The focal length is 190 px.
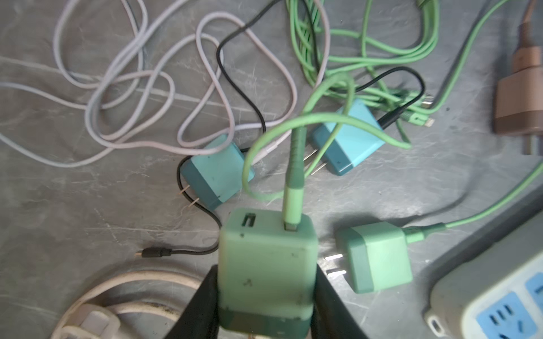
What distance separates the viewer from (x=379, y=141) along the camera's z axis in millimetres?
141

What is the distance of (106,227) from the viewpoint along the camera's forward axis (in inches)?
6.92

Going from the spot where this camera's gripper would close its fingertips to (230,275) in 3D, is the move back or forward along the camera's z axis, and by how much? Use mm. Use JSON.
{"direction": "back", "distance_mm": 18}

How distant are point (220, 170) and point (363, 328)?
0.182m

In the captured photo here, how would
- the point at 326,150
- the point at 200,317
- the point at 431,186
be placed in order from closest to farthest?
the point at 200,317, the point at 326,150, the point at 431,186

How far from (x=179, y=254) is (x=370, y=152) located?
0.178 m

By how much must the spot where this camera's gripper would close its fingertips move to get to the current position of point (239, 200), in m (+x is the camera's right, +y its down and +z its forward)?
(-0.022, -0.022, 0.078)

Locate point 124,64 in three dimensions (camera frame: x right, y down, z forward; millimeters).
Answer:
(-126, -85, 171)

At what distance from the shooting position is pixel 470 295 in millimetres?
144

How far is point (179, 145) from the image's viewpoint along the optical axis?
0.174 metres

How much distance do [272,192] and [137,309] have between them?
0.489 feet

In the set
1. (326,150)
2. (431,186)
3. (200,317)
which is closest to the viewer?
(200,317)

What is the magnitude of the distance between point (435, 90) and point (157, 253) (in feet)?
0.911

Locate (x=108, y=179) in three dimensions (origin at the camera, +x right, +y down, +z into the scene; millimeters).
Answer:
(-144, 12, 176)

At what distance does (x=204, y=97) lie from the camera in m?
0.170

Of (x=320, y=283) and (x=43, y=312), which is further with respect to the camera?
(x=43, y=312)

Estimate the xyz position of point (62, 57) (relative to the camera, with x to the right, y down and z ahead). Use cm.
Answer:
(-18.9, -9.5, 17.8)

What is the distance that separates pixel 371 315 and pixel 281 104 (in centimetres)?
19.3

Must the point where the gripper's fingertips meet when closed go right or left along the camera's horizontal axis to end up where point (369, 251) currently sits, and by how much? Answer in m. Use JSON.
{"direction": "right", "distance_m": 0.079}

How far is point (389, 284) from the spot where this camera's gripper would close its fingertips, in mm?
111

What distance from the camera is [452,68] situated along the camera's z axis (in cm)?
16.7

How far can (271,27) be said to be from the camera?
0.561ft

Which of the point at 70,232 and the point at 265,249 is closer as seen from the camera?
the point at 265,249

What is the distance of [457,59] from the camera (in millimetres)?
167

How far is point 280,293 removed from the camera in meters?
0.075

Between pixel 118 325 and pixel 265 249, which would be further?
pixel 118 325

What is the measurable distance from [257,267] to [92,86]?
212 mm
